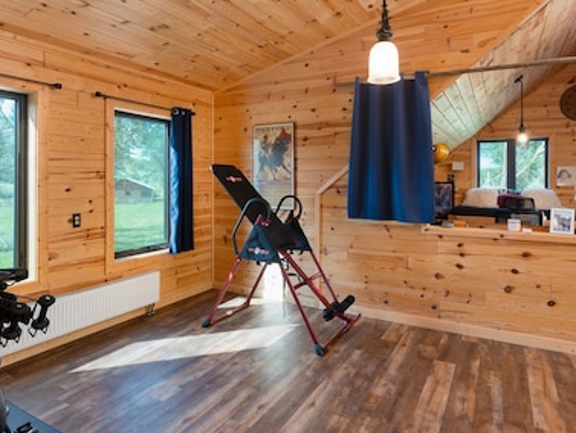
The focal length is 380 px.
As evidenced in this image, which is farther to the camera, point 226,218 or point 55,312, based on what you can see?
point 226,218

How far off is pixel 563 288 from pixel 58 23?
436 cm

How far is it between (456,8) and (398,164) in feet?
4.82

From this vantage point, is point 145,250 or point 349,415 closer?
point 349,415

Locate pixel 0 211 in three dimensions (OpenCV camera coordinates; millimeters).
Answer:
(-2213, -49, 2903)

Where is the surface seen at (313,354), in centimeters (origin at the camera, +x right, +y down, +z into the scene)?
(19, 105, 312)

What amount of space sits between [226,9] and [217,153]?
6.33ft

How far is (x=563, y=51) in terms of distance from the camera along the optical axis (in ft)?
17.9

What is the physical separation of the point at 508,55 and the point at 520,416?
334 centimetres

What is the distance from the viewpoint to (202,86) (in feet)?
14.3

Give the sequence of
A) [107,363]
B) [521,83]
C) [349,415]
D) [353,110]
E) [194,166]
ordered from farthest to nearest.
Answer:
[521,83]
[194,166]
[353,110]
[107,363]
[349,415]

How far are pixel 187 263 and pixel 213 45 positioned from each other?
237cm

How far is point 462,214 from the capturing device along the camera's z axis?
5.91 m

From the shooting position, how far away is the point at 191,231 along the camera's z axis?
4204 millimetres

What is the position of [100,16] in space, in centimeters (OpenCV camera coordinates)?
(-140, -149, 268)

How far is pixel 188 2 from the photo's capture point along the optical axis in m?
2.77

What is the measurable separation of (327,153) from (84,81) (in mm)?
2376

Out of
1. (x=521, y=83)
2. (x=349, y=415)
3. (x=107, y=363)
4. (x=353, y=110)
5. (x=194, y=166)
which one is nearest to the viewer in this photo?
(x=349, y=415)

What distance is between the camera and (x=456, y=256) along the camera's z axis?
3511 mm

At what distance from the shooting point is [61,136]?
10.0ft

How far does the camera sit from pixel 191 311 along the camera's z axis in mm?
4027

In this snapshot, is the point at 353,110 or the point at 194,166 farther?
the point at 194,166

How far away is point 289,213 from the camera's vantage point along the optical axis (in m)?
3.93
